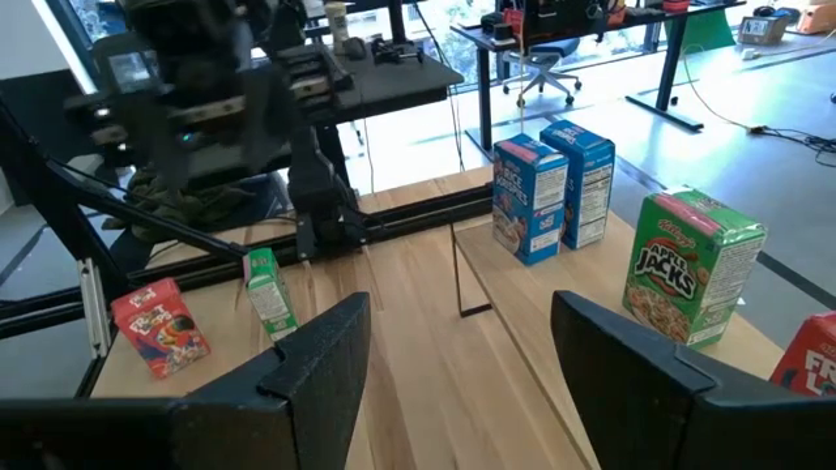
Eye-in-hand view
After a horizontal flip (left swapped with right), which half of the image would the green cereal box at (698, 243) be in, left or right?

Left

Starting from the centre of the picture, which direction leads toward the blue box at (588, 149), right or left?

Right

Which way does the blue box at (588, 149) travel if it's shoved inward, toward the photo's middle, right or left?

Left

